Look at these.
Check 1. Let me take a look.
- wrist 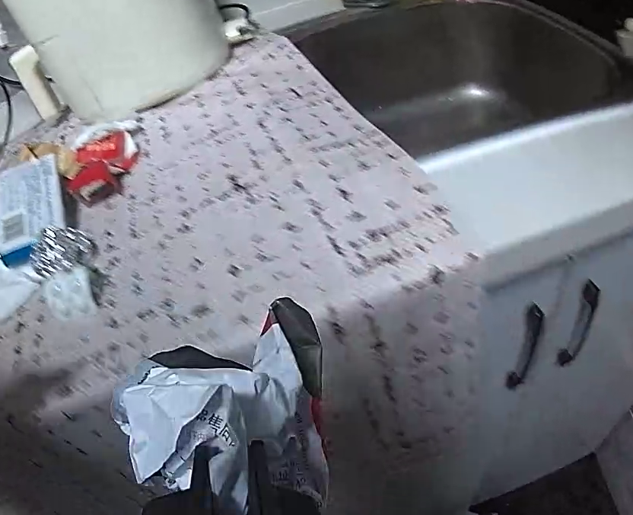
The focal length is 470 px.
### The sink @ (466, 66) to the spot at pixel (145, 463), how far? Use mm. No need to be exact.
about 649 millimetres

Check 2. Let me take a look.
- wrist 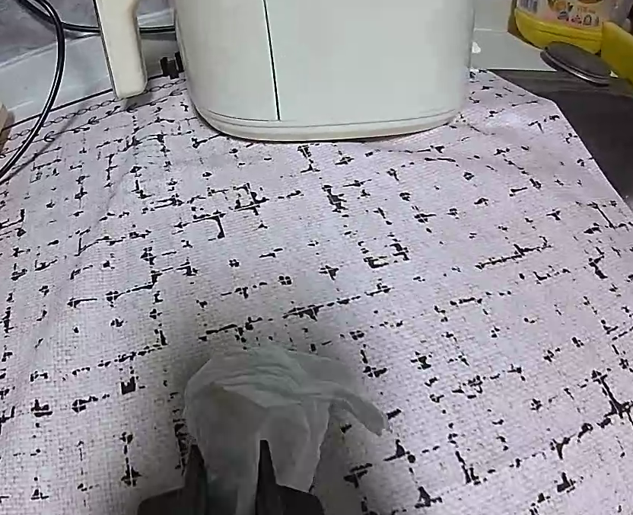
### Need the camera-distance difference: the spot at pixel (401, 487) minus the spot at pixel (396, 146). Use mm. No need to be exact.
about -151 millimetres

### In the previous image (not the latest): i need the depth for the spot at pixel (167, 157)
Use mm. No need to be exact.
about 414 millimetres

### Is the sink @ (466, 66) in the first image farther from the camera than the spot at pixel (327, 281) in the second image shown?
yes

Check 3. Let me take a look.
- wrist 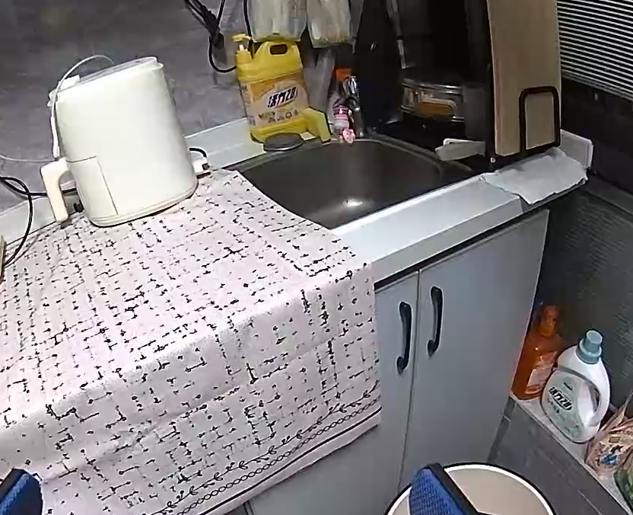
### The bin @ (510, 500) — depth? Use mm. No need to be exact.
about 539 millimetres

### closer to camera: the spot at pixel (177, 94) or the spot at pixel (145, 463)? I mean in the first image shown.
the spot at pixel (145, 463)

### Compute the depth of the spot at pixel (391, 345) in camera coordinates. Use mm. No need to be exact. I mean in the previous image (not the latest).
about 208 millimetres

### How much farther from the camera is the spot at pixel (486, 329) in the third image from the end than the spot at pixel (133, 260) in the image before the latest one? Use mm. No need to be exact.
100 millimetres

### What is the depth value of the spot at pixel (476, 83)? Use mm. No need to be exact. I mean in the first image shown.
about 615 millimetres

